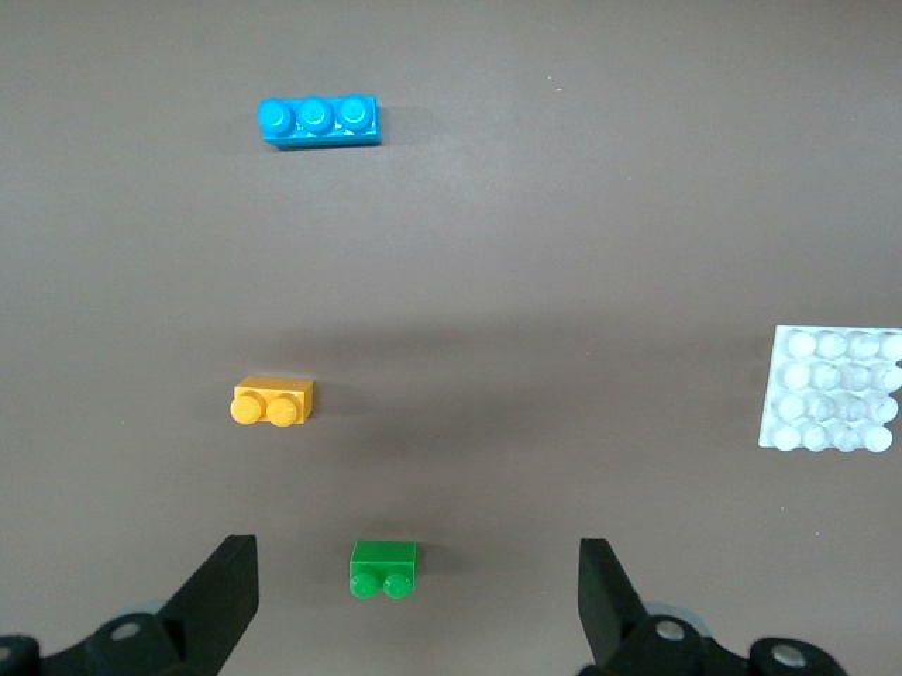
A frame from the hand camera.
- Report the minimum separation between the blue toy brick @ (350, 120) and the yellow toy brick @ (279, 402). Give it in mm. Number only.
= 202
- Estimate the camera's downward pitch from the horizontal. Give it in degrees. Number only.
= 79
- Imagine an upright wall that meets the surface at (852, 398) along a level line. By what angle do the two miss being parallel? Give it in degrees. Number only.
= 85
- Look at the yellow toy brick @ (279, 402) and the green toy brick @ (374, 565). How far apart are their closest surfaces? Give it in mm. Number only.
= 147
